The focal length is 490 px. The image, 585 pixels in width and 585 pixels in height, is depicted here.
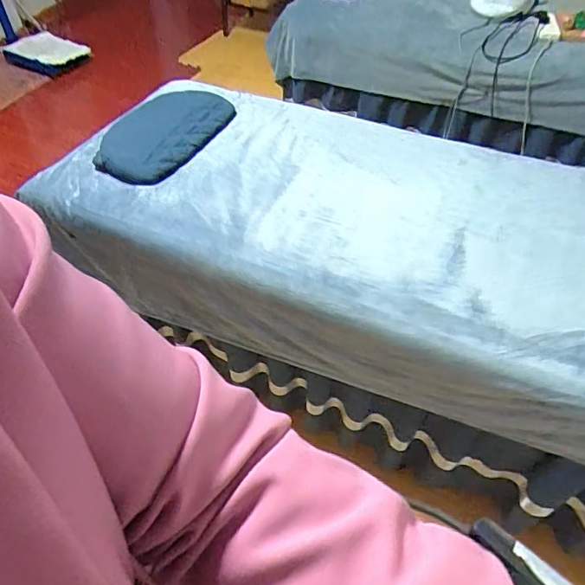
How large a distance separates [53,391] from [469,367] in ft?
2.706

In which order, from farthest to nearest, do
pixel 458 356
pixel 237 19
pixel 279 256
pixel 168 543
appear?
pixel 237 19, pixel 279 256, pixel 458 356, pixel 168 543

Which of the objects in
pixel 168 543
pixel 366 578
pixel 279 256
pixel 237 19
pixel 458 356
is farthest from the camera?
pixel 237 19

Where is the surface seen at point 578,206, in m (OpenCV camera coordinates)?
(0.662, -0.199, 1.126)

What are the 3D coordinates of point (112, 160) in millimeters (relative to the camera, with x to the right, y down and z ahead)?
(-426, -313, 1154)

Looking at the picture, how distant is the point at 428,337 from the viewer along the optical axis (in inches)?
35.28

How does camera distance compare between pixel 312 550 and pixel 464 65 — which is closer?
pixel 312 550

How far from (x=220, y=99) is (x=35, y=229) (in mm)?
1206

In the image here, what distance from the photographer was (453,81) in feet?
5.642

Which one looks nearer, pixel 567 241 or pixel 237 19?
pixel 567 241

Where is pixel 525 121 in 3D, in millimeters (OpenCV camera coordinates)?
(870, -637, 1814)

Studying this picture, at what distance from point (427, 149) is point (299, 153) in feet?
1.049

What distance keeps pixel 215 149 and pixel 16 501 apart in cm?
116.5

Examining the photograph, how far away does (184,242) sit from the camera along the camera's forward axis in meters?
1.001

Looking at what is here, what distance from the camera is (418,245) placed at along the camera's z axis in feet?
3.365

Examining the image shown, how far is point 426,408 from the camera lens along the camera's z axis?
3.277 feet

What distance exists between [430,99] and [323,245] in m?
1.123

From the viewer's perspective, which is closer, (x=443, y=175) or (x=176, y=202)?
(x=176, y=202)

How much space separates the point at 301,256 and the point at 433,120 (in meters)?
1.319

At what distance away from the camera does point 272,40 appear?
1984 millimetres

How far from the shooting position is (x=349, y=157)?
119.0 centimetres

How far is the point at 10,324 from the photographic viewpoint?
0.523 feet

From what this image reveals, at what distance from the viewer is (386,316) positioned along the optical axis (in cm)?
91.8
